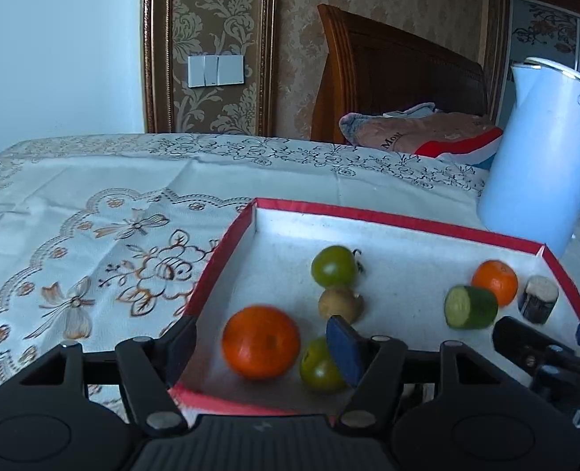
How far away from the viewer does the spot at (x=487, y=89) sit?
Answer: 229.3 cm.
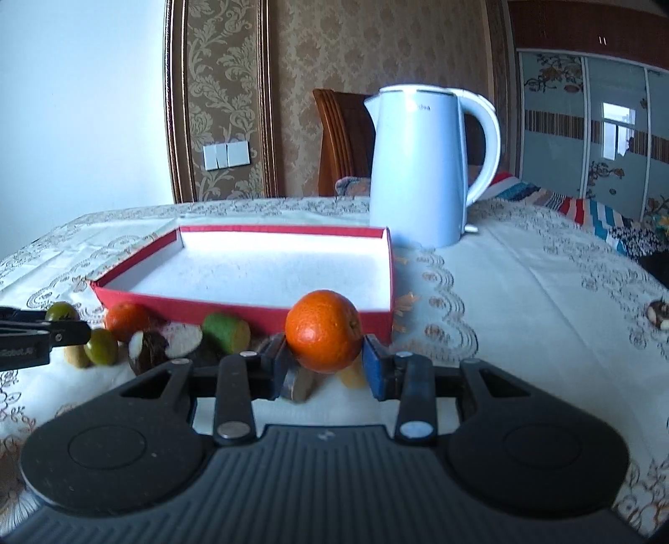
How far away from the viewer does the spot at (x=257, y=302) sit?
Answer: 31.4 cm.
